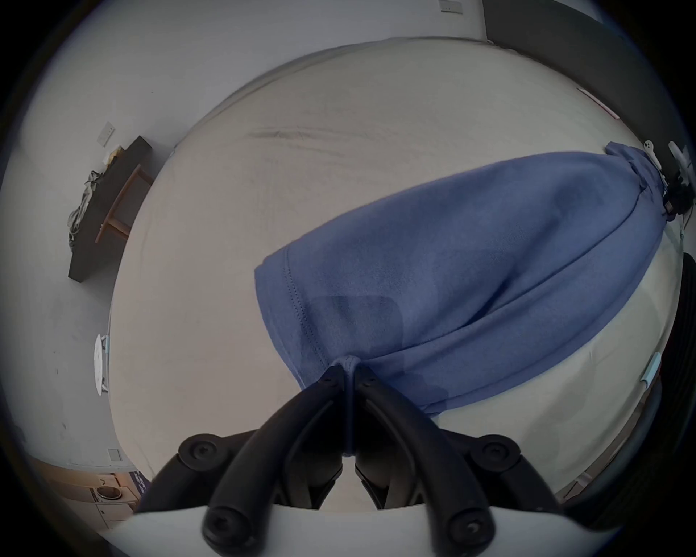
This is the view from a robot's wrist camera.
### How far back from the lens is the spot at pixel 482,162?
I'd say 14 cm.

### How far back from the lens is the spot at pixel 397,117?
I'd say 20 cm.

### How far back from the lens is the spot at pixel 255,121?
I'd say 32 cm.

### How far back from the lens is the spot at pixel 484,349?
I'd say 10 cm.

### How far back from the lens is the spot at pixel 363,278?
I'd say 12 cm.

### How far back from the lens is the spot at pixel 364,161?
I'd say 18 cm.

